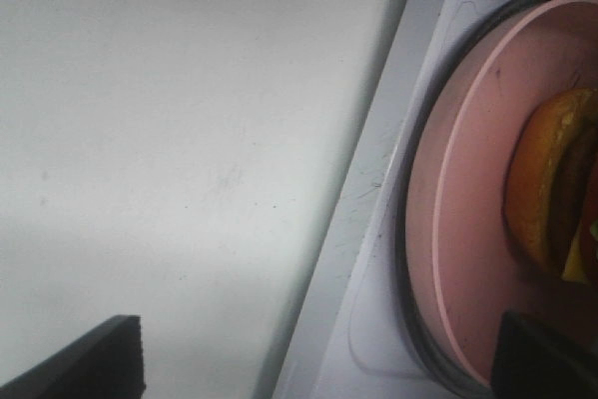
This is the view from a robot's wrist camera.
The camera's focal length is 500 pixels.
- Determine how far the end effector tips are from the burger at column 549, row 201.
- 17.1 cm.
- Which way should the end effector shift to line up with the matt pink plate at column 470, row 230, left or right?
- Right.
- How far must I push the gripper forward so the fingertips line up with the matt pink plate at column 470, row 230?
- 14.1 cm.
